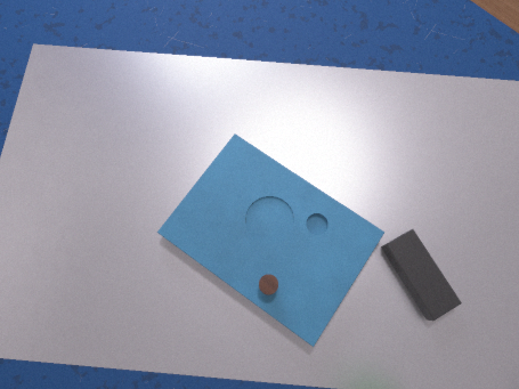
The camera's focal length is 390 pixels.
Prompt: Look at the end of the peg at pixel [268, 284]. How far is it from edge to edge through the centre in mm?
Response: 15

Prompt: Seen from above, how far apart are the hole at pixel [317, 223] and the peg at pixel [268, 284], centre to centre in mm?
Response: 64

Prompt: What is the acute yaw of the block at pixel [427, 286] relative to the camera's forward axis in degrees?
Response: 25

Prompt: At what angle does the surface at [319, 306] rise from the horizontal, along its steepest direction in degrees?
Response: 0

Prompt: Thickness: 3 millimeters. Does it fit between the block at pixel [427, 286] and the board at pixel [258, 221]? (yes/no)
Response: yes

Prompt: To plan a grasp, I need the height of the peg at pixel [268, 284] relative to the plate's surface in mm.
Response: 15

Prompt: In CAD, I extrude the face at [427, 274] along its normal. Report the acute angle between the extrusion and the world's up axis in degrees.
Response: 0

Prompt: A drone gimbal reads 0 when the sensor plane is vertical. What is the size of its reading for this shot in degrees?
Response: 75

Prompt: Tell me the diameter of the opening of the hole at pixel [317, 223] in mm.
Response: 18

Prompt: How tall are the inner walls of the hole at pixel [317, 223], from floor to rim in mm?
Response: 6

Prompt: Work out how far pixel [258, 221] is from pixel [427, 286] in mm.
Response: 146

